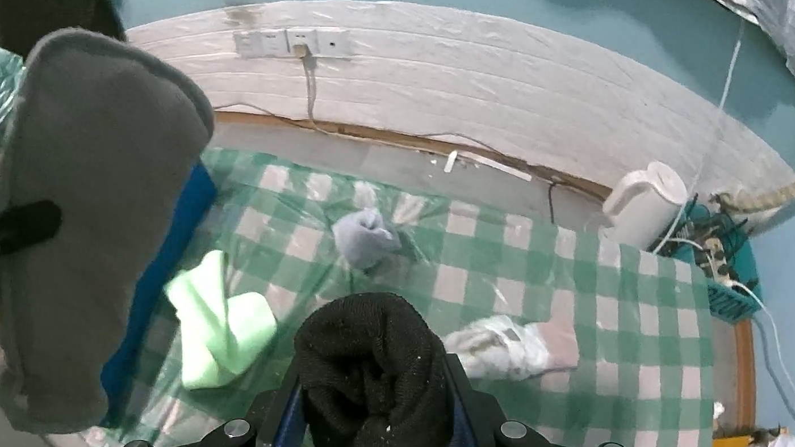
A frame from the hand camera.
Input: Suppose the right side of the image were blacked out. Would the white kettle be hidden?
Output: yes
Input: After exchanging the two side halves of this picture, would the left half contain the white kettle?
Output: yes
